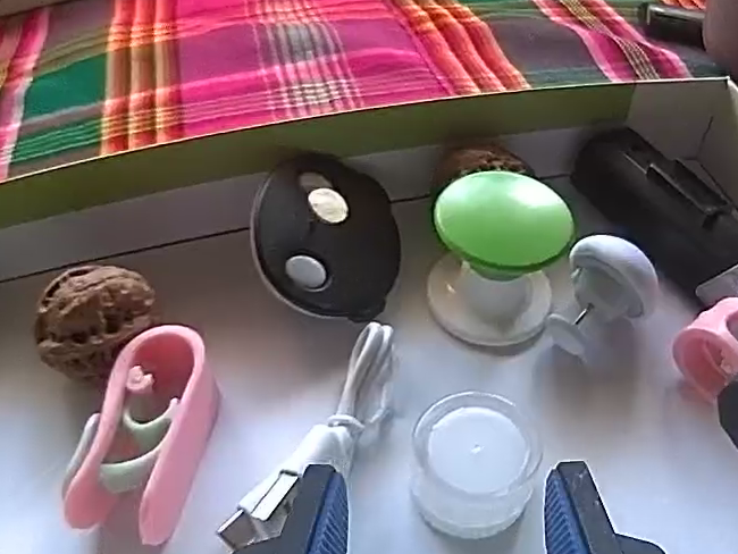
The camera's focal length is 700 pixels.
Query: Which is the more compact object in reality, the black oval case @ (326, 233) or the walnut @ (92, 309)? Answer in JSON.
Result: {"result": "walnut"}
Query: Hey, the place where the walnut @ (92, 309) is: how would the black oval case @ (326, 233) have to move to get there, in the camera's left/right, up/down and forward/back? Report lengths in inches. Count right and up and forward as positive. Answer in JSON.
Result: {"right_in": -2.0, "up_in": -0.7, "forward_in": -1.1}
